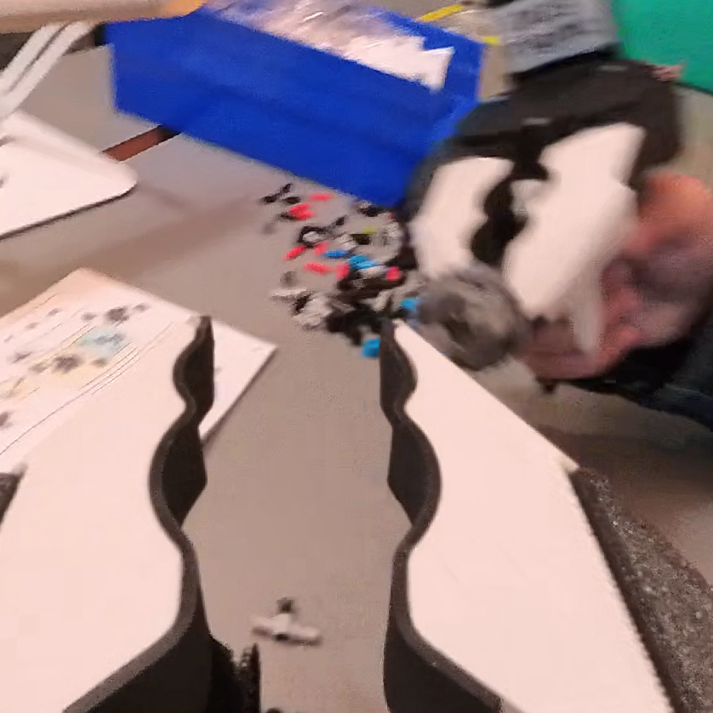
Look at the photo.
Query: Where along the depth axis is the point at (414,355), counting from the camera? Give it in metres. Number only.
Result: 0.120
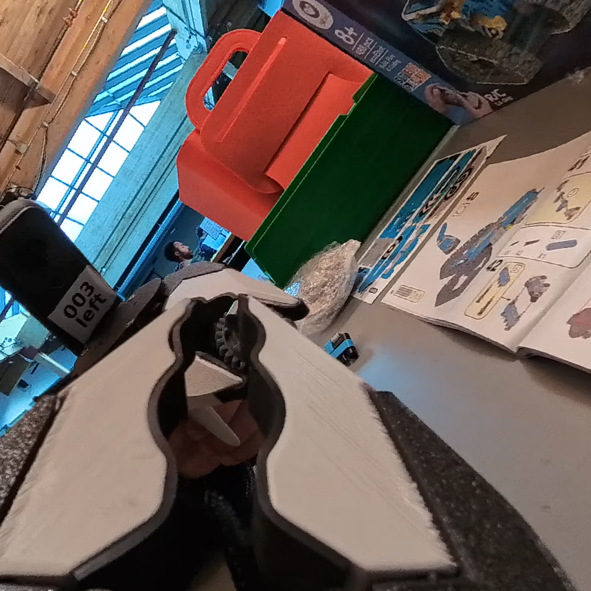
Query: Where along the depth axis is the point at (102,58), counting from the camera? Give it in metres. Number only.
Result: 5.051
